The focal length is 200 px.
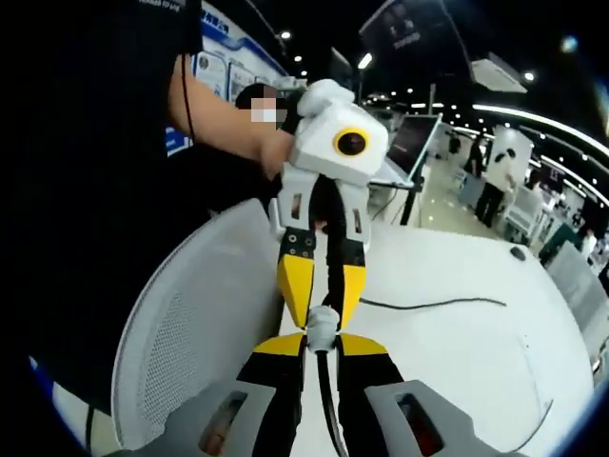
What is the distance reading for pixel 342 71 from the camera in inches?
41.90

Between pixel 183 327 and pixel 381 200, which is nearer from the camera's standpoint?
pixel 183 327

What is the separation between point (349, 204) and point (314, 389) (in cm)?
25.1

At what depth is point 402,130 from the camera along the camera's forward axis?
26.98 inches

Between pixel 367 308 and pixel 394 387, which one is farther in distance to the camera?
pixel 367 308

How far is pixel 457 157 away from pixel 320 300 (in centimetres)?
563.4

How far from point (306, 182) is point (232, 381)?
14.3 centimetres

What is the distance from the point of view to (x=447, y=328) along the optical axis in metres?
0.31

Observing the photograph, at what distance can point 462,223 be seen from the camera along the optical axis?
2.53 m

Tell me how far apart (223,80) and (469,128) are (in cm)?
573.2

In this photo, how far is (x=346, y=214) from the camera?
0.541 feet

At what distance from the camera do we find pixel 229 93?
70.12 inches

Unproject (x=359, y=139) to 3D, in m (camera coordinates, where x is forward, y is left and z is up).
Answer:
(0.127, -0.032, 0.068)

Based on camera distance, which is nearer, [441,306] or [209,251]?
[209,251]

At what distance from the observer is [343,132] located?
0.12 m

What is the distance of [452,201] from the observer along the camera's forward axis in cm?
324.4

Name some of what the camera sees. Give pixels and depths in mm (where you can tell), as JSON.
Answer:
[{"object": "mesh chair", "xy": [182, 333]}, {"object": "white gland", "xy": [324, 327], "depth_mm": 113}, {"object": "desk", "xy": [457, 362], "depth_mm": 245}]

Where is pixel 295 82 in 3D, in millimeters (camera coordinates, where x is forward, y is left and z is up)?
(3212, 376, 3150)
